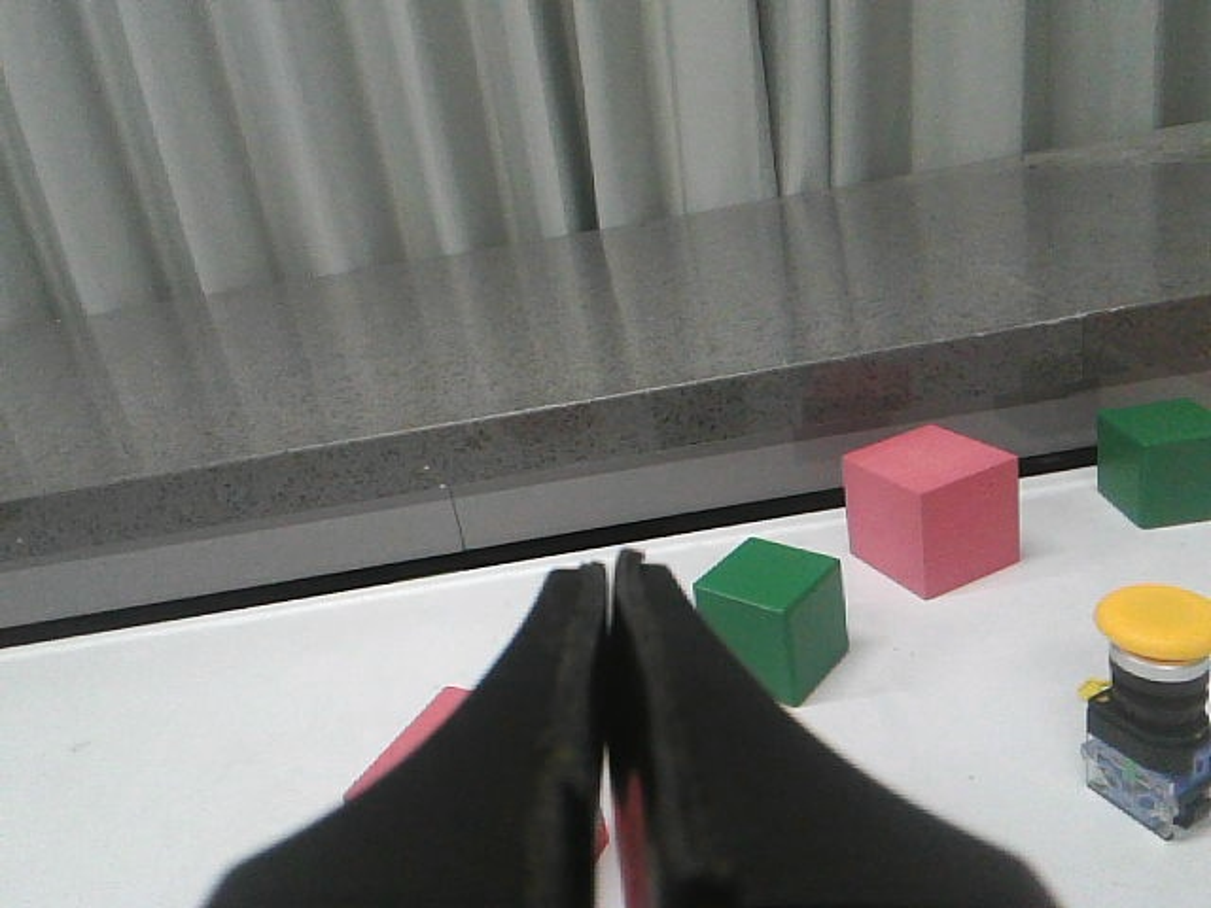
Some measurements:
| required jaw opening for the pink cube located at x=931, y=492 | 8.3 cm |
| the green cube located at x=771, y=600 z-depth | 40.0 cm |
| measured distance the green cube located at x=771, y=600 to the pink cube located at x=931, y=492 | 10.6 cm |
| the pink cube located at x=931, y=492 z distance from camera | 44.7 cm |
